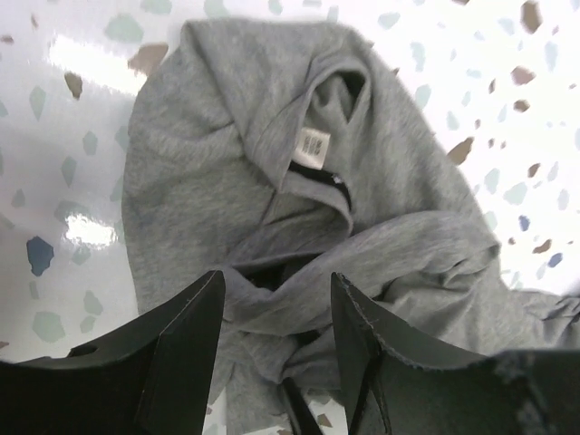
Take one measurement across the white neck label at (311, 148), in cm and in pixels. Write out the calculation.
Real size ≈ 2.1 cm
Edge pixels: (306, 167), (317, 130)
Apparent size = √((317 − 306)² + (167 − 130)²) = 39 px
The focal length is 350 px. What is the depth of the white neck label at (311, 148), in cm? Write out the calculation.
Depth = focal length × real size / apparent size = 350 × 2.1 / 39 = 18.8 cm
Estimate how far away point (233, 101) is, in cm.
18.1
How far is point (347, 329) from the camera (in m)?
0.104
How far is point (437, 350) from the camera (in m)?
0.071
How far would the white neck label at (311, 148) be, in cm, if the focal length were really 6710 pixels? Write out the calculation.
Depth = focal length × real size / apparent size = 6710 × 2.1 / 39 = 361.3 cm
